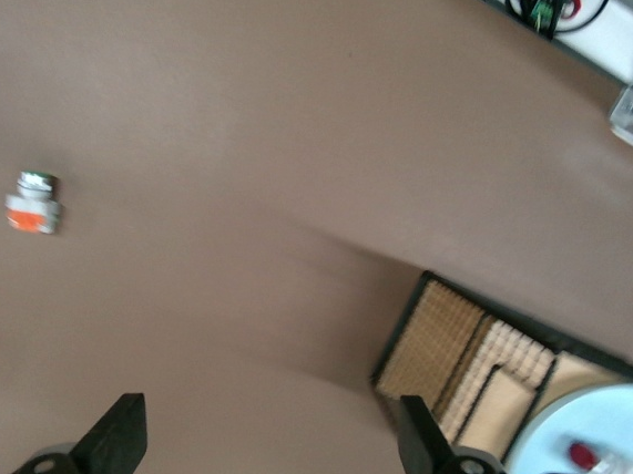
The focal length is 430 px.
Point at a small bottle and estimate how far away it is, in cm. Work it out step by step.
Position in the image: (33, 203)
Endpoints: (30, 231), (37, 172)
Span in the image = √((37 - 30)² + (231 - 172)²) = 59 px
Real span ≈ 6.4 cm
Depth = focal length × real span / span in the image = 430 × 6.4 / 59 = 46.6 cm
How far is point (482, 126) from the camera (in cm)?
49.1
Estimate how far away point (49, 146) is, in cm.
46.9
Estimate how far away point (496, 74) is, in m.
0.481
